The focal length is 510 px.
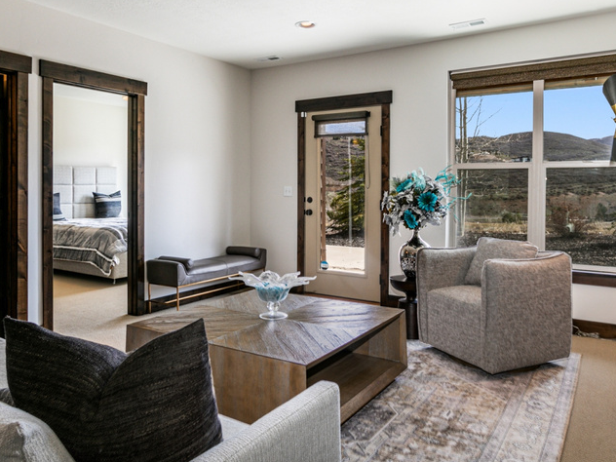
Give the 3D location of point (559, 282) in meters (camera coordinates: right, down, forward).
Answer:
(1.57, 0.32, 3.30)

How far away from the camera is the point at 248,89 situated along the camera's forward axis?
608cm

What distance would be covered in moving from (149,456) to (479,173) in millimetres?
4464

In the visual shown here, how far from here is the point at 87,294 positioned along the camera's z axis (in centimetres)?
561

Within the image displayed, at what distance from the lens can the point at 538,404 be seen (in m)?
2.81

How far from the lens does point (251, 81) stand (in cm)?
610

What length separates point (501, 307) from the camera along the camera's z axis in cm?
316

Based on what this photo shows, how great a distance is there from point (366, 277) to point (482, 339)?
2333 mm

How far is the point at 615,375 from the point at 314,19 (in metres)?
3.36

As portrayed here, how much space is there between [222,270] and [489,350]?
2.83 meters

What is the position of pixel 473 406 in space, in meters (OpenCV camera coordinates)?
(0.86, 0.92, 2.76)

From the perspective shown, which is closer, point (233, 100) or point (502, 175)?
point (502, 175)

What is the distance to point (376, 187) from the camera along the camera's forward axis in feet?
17.6

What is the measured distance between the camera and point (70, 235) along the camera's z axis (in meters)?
6.45

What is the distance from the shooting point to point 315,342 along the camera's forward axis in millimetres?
2430

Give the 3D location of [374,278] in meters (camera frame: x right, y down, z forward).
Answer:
(0.69, 0.49, 5.45)

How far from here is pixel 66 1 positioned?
3.74 meters

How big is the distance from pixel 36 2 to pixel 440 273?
11.9ft

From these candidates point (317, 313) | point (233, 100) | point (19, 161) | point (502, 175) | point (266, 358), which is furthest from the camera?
point (233, 100)

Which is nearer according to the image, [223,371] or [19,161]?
[223,371]

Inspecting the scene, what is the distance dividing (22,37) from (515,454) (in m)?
4.12

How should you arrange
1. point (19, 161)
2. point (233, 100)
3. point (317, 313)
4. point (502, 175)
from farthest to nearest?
point (233, 100)
point (502, 175)
point (19, 161)
point (317, 313)
